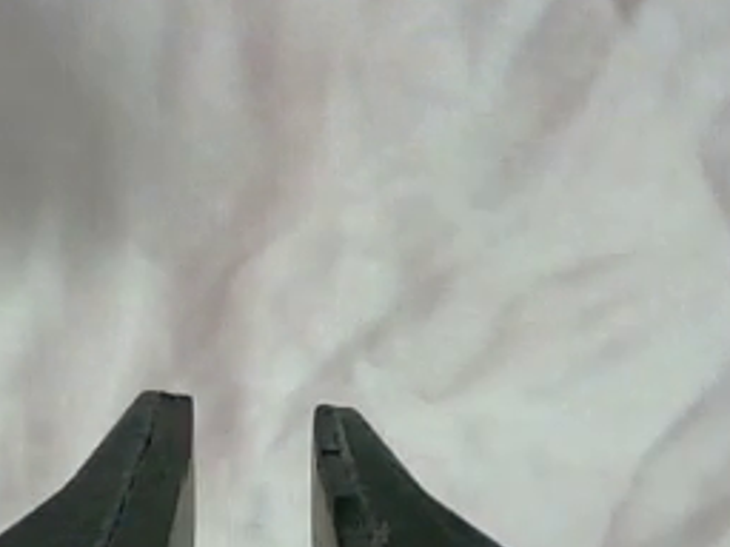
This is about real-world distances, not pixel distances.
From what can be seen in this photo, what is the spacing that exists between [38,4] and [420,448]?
5.14 inches

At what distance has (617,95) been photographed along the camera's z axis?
203 millimetres

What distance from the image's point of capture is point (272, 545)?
239mm

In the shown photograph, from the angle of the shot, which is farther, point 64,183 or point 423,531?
point 64,183

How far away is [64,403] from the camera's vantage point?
18.4 centimetres

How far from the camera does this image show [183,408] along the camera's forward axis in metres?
0.140

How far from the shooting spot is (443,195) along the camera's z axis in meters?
0.200

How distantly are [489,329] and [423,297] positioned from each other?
19mm

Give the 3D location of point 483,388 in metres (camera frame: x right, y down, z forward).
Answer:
(0.024, 0.024, 0.235)

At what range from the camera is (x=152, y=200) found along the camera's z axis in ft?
0.556

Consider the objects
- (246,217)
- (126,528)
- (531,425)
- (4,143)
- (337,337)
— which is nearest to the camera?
(126,528)

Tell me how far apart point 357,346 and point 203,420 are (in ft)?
0.106

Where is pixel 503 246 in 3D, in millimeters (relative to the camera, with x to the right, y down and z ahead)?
(26, -5, 214)

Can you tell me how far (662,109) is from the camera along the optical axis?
20.8cm

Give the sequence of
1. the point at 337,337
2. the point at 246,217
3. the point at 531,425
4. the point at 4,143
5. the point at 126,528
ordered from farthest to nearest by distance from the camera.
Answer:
the point at 531,425 → the point at 337,337 → the point at 246,217 → the point at 4,143 → the point at 126,528

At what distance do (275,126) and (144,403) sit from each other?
5.3 centimetres

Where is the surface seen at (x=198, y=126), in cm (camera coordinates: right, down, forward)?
(-2.5, -2.2, 16.6)

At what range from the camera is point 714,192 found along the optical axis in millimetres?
221

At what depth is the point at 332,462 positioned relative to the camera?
117mm

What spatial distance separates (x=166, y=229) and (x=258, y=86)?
2.7 centimetres

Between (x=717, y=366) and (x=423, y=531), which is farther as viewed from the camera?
(x=717, y=366)

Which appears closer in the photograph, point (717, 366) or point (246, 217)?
point (246, 217)
